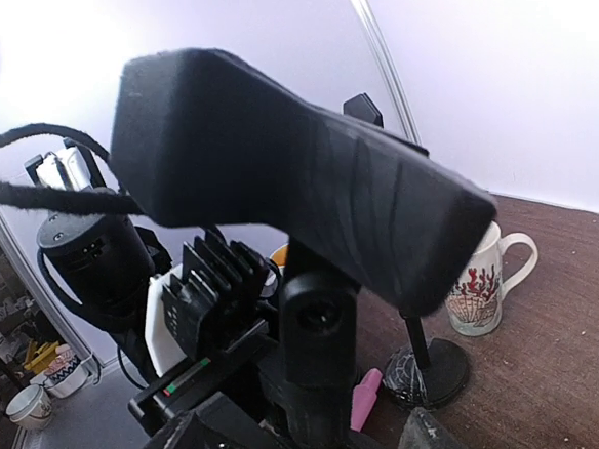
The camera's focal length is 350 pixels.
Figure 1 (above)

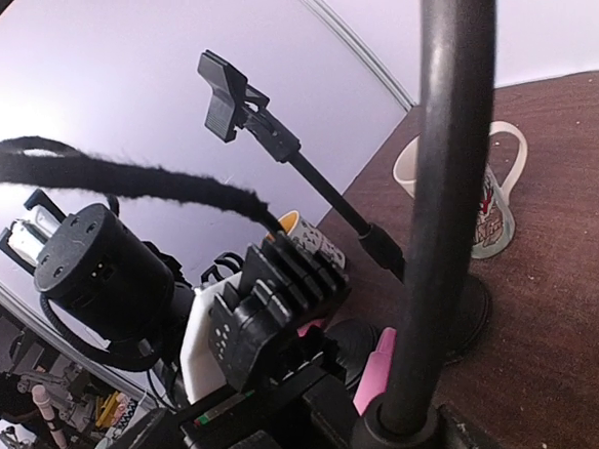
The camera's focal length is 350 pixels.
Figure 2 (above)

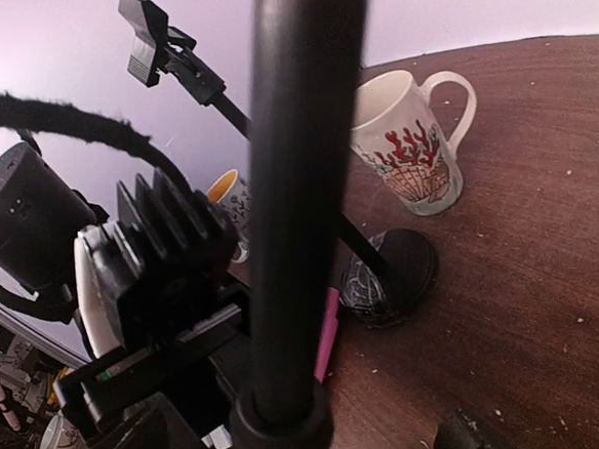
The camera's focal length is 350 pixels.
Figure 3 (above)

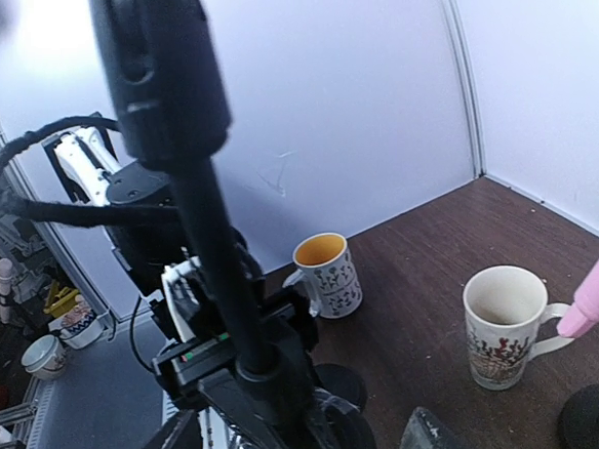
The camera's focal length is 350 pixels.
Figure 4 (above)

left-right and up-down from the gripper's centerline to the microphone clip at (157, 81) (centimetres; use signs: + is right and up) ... -2.6, 9.1
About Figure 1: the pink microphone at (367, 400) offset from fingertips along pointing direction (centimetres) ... 21.2
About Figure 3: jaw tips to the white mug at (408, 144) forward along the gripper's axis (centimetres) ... 24.1
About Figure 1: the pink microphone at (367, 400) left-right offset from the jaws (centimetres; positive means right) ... 8.4
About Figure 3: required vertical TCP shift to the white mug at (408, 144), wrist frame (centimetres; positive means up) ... 5.1
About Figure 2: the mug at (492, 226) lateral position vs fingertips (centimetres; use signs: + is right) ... 20.5
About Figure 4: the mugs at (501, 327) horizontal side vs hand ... right
